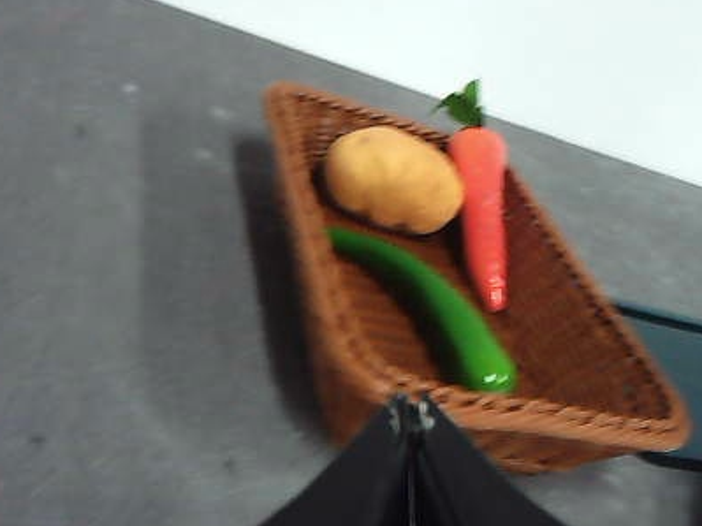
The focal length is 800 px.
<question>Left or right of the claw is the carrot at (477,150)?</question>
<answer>Right.</answer>
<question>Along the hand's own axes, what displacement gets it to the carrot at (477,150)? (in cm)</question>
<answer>4.4 cm to the right, then 4.8 cm down, then 42.9 cm forward.</answer>
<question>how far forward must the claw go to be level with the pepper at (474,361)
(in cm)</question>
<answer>Around 24.7 cm.</answer>
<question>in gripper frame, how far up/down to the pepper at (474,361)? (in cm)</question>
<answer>11.3 cm down.</answer>
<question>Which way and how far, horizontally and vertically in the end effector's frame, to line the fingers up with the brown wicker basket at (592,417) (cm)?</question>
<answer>7.9 cm to the right, then 11.8 cm down.</answer>
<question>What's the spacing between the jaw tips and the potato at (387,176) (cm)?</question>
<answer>Around 37.4 cm.</answer>
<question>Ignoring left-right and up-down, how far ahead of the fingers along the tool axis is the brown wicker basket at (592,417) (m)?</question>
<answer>Around 0.202 m.</answer>
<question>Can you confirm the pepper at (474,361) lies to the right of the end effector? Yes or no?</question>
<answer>Yes.</answer>
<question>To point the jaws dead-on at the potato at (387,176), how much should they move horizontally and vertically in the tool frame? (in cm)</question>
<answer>1.5 cm to the left, then 5.1 cm down.</answer>
